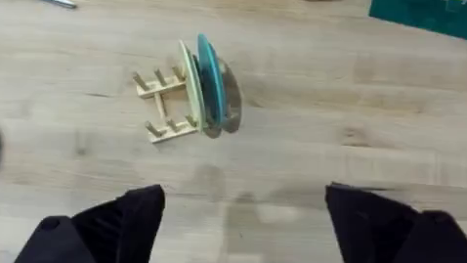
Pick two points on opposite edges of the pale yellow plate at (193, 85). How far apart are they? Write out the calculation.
Actual size ≈ 9.9 cm
Edges: (185, 45), (202, 130)
Size in the image = √((202 − 185)² + (130 − 45)²) = 87 px
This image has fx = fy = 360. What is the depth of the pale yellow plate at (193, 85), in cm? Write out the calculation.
Distance from the camera = focal length × actual size ÷ size in the image = 360 × 9.9 ÷ 87 = 41.0 cm
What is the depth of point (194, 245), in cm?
48.6
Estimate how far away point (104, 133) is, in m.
0.505
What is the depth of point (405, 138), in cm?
50.0
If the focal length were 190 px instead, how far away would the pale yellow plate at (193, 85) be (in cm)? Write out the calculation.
Distance from the camera = focal length × actual size ÷ size in the image = 190 × 9.9 ÷ 87 = 21.6 cm
